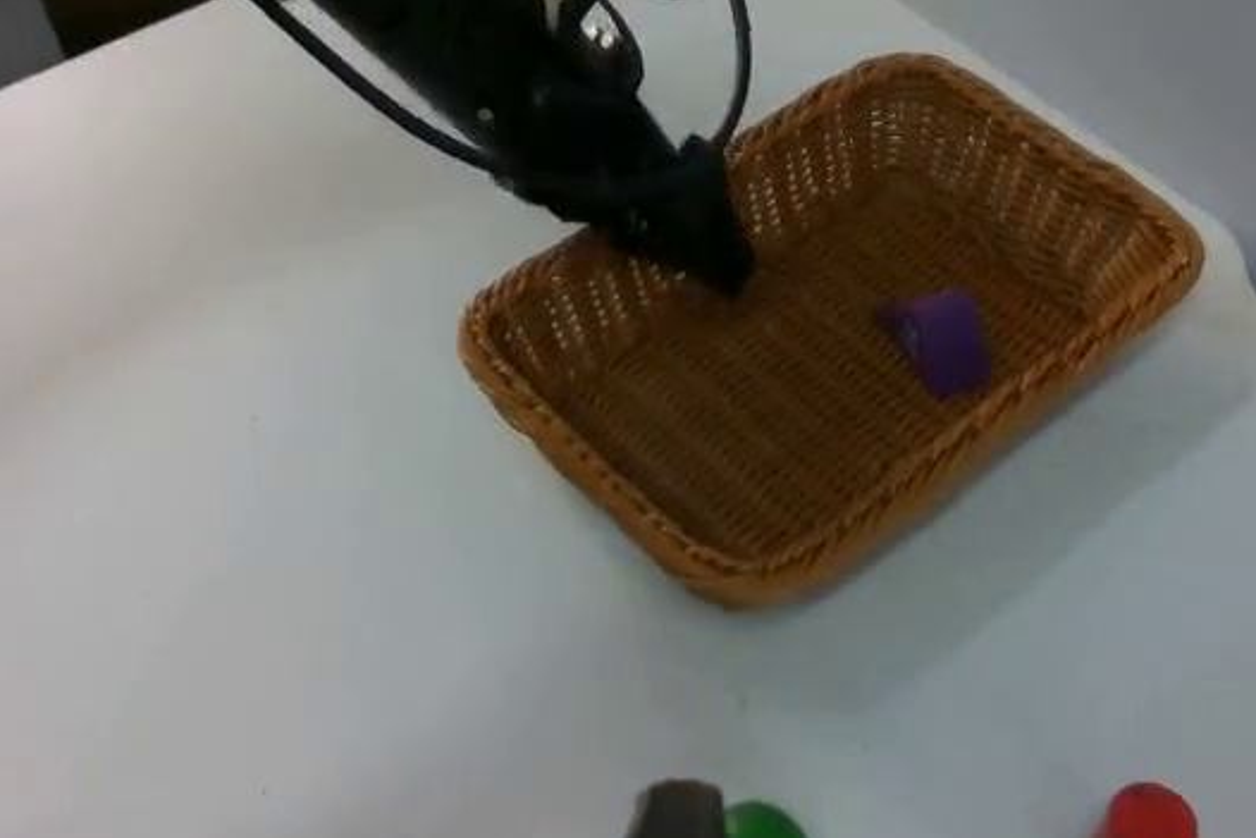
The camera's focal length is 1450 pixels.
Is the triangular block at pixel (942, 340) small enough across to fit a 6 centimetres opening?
Yes

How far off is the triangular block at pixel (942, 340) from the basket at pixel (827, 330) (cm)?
About 6.0 centimetres apart.

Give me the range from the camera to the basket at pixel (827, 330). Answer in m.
0.698 metres from the camera.

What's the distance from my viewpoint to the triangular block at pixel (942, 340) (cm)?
The triangular block at pixel (942, 340) sits about 66.3 centimetres away.

